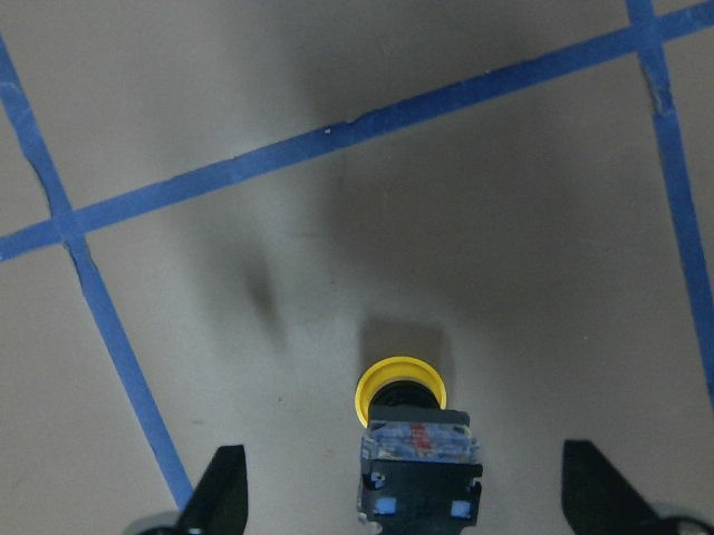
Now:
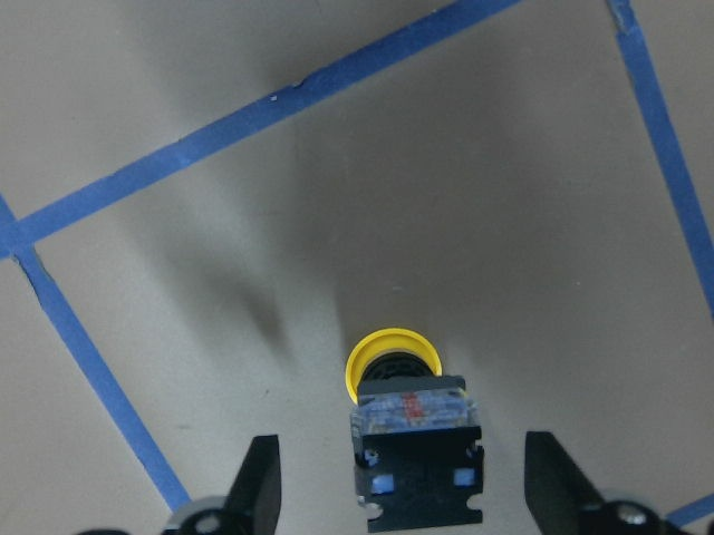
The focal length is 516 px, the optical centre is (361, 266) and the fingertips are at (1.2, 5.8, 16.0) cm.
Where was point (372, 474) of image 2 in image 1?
[376, 495]
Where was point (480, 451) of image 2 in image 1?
[477, 487]
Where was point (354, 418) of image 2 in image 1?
[366, 441]
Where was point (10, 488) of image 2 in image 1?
[27, 459]
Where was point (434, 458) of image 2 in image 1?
[435, 488]
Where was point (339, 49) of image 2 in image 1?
[395, 95]
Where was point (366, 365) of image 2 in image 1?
[377, 388]
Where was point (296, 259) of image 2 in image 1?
[324, 280]
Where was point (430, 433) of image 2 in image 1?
[435, 464]
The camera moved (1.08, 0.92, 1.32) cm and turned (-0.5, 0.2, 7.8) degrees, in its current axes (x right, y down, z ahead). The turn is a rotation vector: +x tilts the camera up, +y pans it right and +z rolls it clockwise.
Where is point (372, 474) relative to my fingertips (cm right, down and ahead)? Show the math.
Same point in image 1: (376, 495)
Lens distortion: small
Corrected for the turn = (376, 495) rotated by (0.5, -0.2, -7.8) degrees = (405, 486)
Shift in x = 405 - 372 = 33 px
Pixels from centre = 405 - 361 = 44 px
Depth = (focal length * move right - pixels from centre * move ahead) / shift = (516 * 1.08 - 44 * 1.32) / 33 = (557.28 - 58.08) / 33 = 499.2 / 33 = 15.1 cm
Right of the camera = (x - centre x) * depth / focal length = (372 - 361) * 15.1 / 516 = 0.3 cm
Down from the camera = (y - centre y) * depth / focal length = (474 - 266) * 15.1 / 516 = 6.1 cm
Offset = (right, down, depth) - fingertips = (0.3, 6.1, 15.1) - (1.2, 5.8, 16.0) = (-0.9, 0.3, -0.9) cm
If I closed now, would that point be between the fingertips? yes
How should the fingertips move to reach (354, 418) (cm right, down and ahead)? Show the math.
Same point in image 1: (366, 441)
Lens distortion: small
Corrected for the turn = (366, 441) rotated by (0.5, -0.2, -7.8) degrees = (388, 434)
Shift in x = 388 - 354 = 34 px
Pixels from centre = 388 - 361 = 27 px
Depth = (focal length * move right - pixels from centre * move ahead) / shift = (516 * 1.08 - 27 * 1.32) / 34 = (557.28 - 35.64) / 34 = 521.64 / 34 = 15.3 cm
Right of the camera = (x - centre x) * depth / focal length = (354 - 361) * 15.3 / 516 = -0.2 cm
Down from the camera = (y - centre y) * depth / focal length = (418 - 266) * 15.3 / 516 = 4.5 cm
Offset = (right, down, depth) - fingertips = (-0.2, 4.5, 15.3) - (1.2, 5.8, 16.0) = (-1.4, -1.3, -0.7) cm
If I closed now, would that point be between the fingertips? maybe
